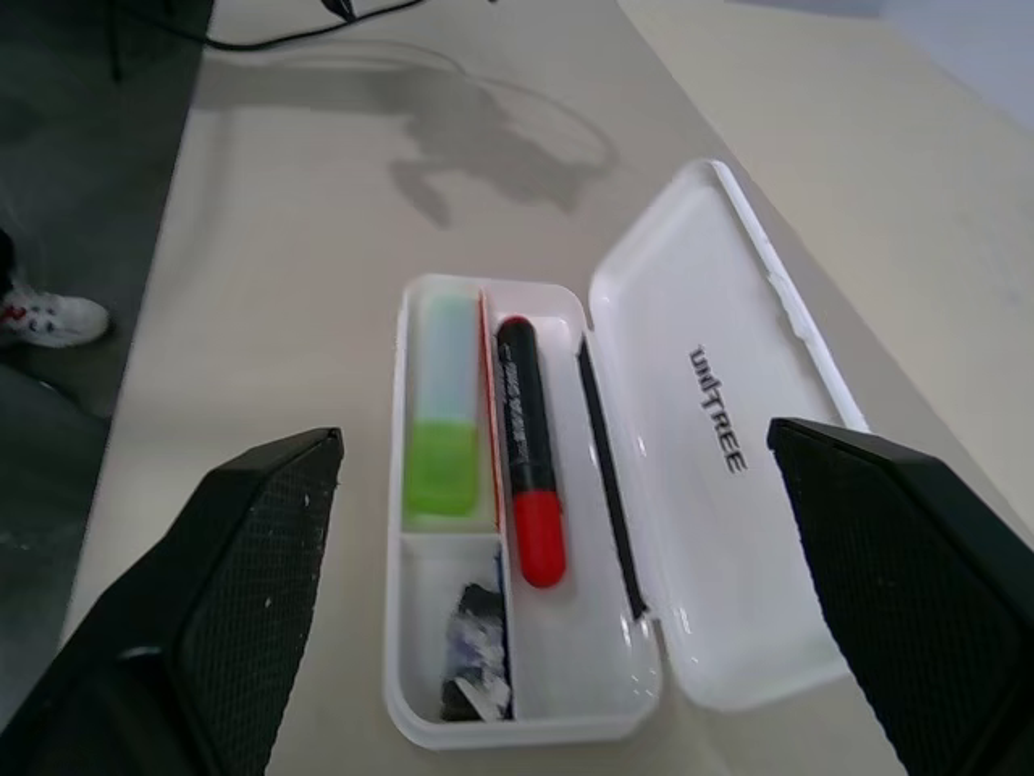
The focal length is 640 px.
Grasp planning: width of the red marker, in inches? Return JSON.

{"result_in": 0.7}

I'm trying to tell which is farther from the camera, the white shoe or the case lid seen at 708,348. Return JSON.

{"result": "white shoe"}

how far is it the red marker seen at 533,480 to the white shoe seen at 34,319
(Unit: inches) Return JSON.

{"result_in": 42.7}

